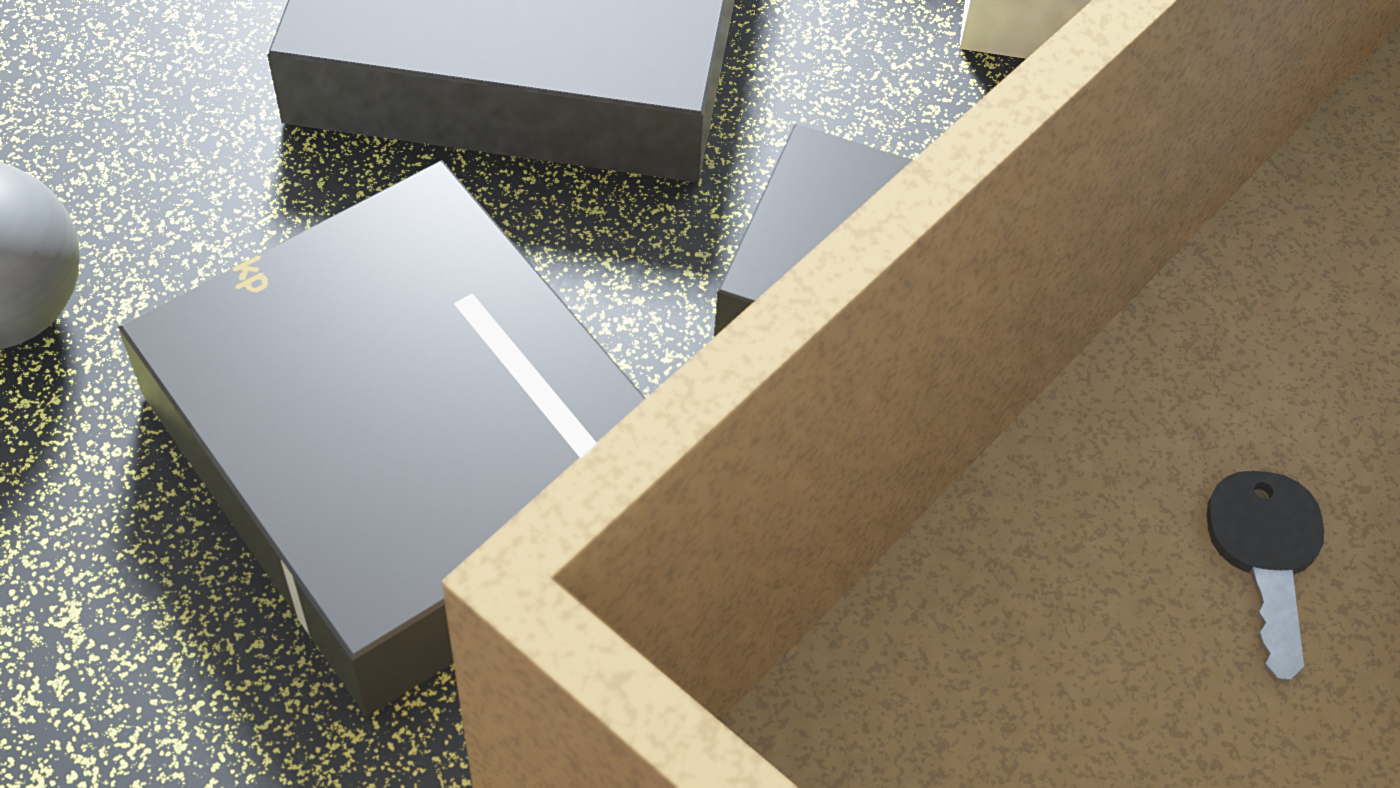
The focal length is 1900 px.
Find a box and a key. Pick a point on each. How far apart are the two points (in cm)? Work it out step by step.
Box: at (378, 412), depth: about 37.2 cm
Key: at (1269, 553), depth: about 38.7 cm
Offset in the image plane: about 18.1 cm
Depth offset = 38.7 - 37.2 = 1.5 cm
Straight-line distance = sqrt(offset in the image plane^2 + depth offset^2) = sqrt(18.1^2 + 1.5^2) = 18.2 cm
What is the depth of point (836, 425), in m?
0.307
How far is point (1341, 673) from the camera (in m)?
0.376
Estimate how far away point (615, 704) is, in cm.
23.9
